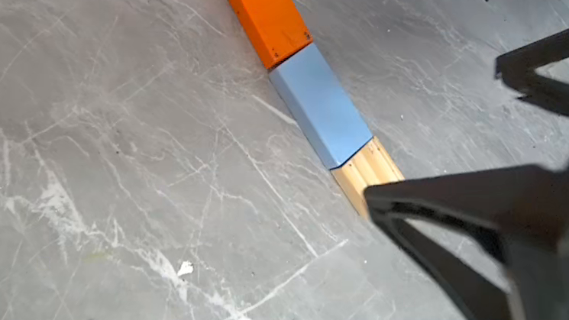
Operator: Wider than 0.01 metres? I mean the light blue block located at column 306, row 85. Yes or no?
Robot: Yes
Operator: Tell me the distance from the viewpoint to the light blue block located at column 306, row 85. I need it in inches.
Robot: 11
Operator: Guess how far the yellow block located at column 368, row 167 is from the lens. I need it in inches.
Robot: 11
